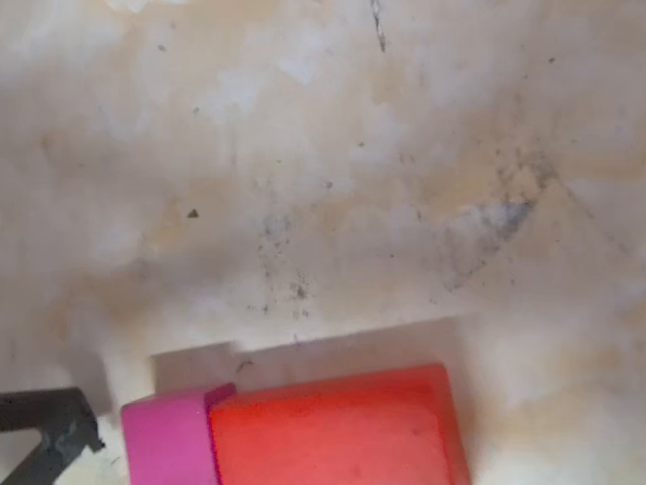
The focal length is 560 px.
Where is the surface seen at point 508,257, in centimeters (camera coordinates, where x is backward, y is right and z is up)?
(-13.0, 4.2, -0.3)

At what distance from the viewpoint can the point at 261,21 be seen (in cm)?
15.6

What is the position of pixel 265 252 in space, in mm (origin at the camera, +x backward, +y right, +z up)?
(-155, -16, -2)

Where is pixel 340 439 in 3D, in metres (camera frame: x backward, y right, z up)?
(-0.129, 0.004, -0.042)

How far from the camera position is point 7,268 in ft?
0.649

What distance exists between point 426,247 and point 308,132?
43 mm

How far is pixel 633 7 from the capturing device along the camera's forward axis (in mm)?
121

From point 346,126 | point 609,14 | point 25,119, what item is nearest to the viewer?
point 609,14

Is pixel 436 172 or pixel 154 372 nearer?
pixel 436 172

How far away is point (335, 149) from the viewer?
0.147 m

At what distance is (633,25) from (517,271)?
2.10 inches

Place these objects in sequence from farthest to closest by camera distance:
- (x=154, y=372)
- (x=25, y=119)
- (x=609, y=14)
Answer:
(x=25, y=119), (x=154, y=372), (x=609, y=14)

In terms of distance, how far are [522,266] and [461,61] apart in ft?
0.155

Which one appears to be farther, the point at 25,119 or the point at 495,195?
the point at 25,119

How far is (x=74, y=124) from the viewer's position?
0.185 m

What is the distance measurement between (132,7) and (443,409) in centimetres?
14.5

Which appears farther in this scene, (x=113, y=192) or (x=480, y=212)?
(x=113, y=192)

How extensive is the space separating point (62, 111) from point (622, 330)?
176 mm

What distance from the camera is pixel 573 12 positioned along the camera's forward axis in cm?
12.5

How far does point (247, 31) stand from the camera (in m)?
0.158

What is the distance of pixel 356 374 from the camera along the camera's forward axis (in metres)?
0.144

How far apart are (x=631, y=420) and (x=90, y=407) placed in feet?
0.498

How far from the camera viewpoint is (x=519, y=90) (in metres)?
0.129
